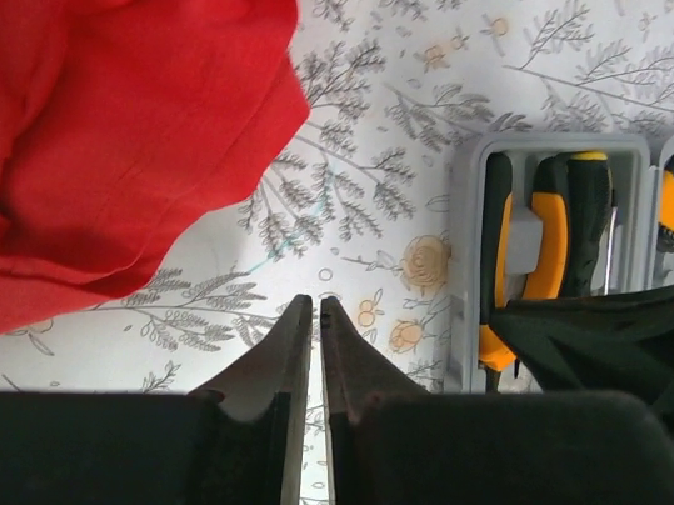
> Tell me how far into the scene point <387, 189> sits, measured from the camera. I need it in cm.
I'd estimate 23 cm.
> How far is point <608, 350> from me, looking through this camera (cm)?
It's 17 cm away.
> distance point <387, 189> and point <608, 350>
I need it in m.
Somewhere around 0.11 m.
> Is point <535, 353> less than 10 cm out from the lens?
no
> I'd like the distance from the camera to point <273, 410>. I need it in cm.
About 7 cm.
